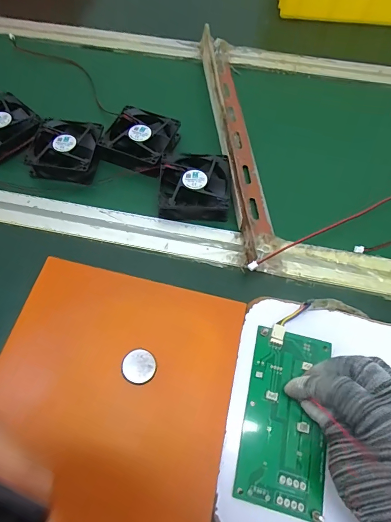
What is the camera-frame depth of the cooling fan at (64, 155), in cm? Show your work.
Edge pixels: (27, 151), (99, 161)
Actual span across the line of sight ≈ 9.0 cm
Span in pixels = √((99 − 27)² + (161 − 151)²) = 73 px
Focal length ≈ 340 px
Depth = focal length × actual span / span in pixels = 340 × 9.0 / 73 = 41.9 cm
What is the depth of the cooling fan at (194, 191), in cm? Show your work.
Edge pixels: (159, 188), (230, 188)
Actual span across the line of sight ≈ 8.4 cm
Span in pixels = 230 − 159 = 71 px
Depth = focal length × actual span / span in pixels = 340 × 8.4 / 71 = 40.2 cm
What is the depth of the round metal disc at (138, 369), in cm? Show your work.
Edge pixels: (138, 348), (138, 385)
Actual span across the line of sight ≈ 3.2 cm
Span in pixels = 385 − 348 = 37 px
Depth = focal length × actual span / span in pixels = 340 × 3.2 / 37 = 29.4 cm
